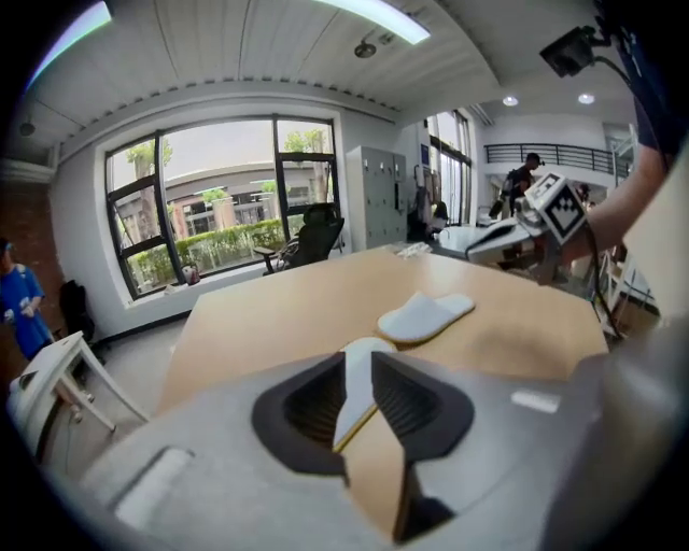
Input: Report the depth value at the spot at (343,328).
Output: Somewhere near 1.1 feet.
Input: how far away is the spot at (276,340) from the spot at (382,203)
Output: Approximately 7.5 feet.
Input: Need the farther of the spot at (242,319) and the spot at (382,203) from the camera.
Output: The spot at (382,203) is further.
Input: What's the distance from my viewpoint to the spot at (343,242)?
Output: Somewhere near 8.8 feet.
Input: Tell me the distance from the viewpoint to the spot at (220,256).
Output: Depth: 6.4 feet.
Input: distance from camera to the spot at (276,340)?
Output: Roughly 1.0 feet from the viewpoint.
